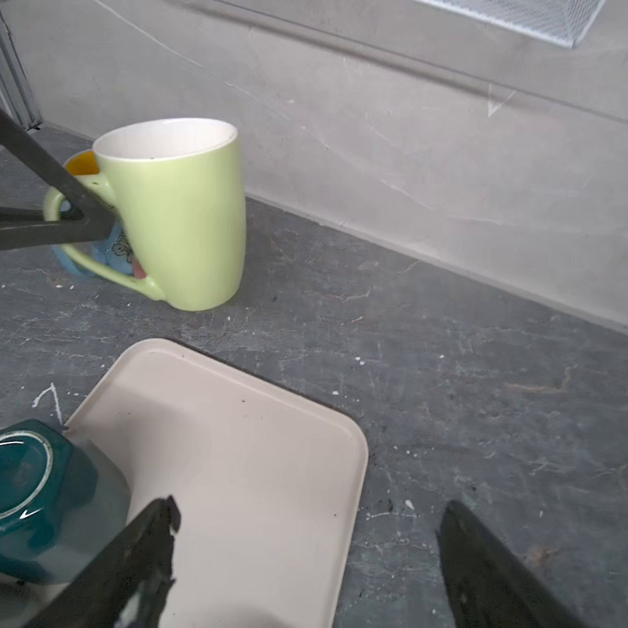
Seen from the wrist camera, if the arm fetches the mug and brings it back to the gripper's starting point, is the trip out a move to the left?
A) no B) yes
B

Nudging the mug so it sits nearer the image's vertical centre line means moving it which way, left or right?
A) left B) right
B

